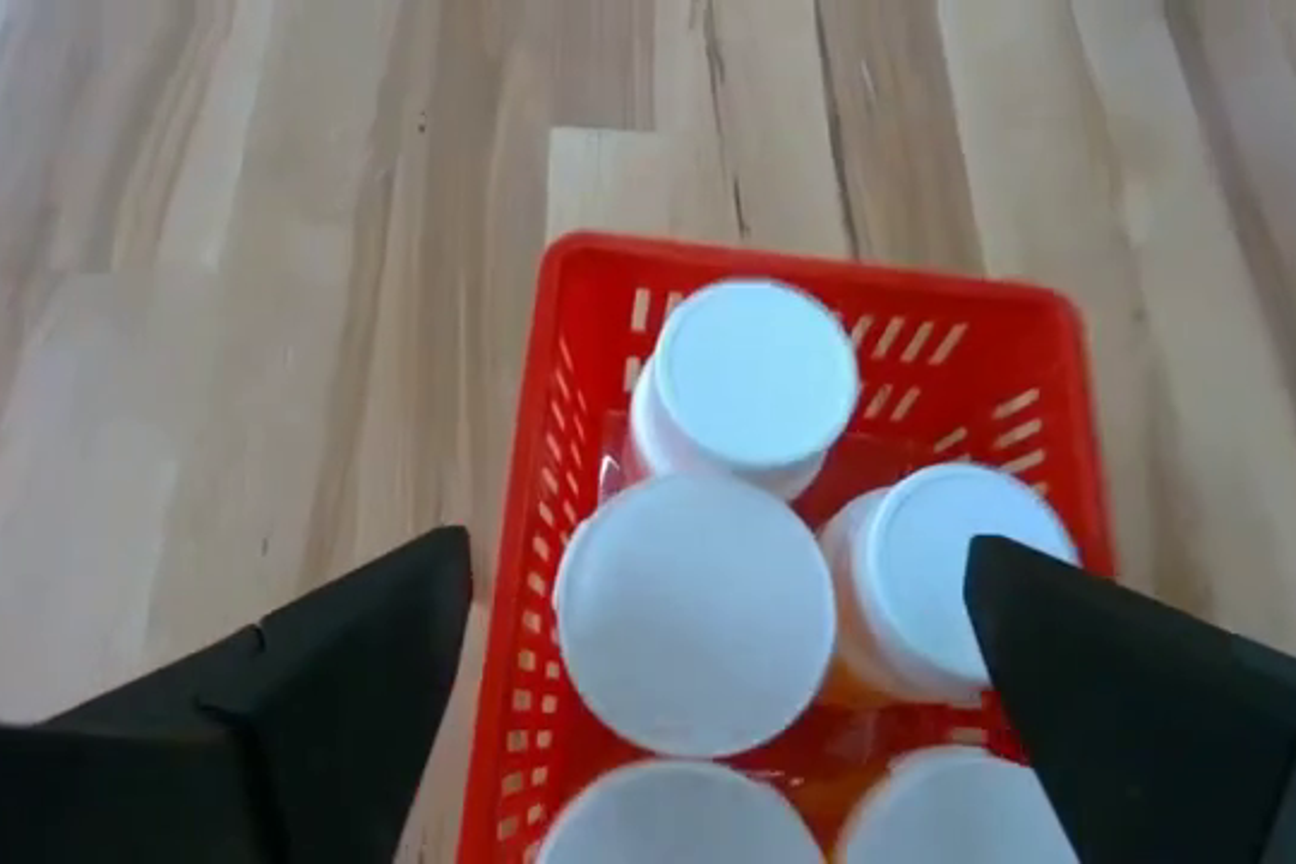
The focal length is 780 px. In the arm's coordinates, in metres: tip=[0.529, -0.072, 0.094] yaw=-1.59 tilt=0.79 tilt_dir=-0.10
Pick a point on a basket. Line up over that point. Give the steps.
Basket: at (973, 358)
Going straight down, the gripper lands at: (717, 599)
Gap right in the image ≈ 0.066 m
Gap up in the image ≈ 0.063 m
Image right, in the arm's axes = (cos(yaw), sin(yaw)) = (cos(-1.59), sin(-1.59)) = (-0.019, -1.000)
Image up, in the arm's axes = (-sin(yaw), cos(yaw)) = (1.000, -0.019)
Move = gap right × image right + gap up × image up = 0.066 × (-0.019, -1.000) + 0.063 × (1.000, -0.019) = (0.062, -0.067) m
Goal = tip + move = (0.529, -0.072) + (0.062, -0.067) = (0.591, -0.139) m
Length of the move = √(0.062² + (-0.067)²) = 0.091 m
Lined up already (within 0.02 m)? 0.091 ≥ 0.02, so no
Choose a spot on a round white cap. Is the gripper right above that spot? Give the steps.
Round white cap: at (956, 502)
Going straight down, the gripper lands at: (717, 599)
Gap right in the image ≈ 0.040 m
Gap up in the image ≈ 0.015 m
Image right, in the arm's axes = (cos(yaw), sin(yaw)) = (cos(-1.59), sin(-1.59)) = (-0.019, -1.000)
Image up, in the arm's axes = (-sin(yaw), cos(yaw)) = (1.000, -0.019)
Move = gap right × image right + gap up × image up = 0.040 × (-0.019, -1.000) + 0.015 × (1.000, -0.019) = (0.014, -0.040) m
Goal = tip + move = (0.529, -0.072) + (0.014, -0.040) = (0.543, -0.112) m
Length of the move = √(0.014² + (-0.040)²) = 0.042 m
Lined up (within 0.02 m)? 0.042 ≥ 0.02, so no
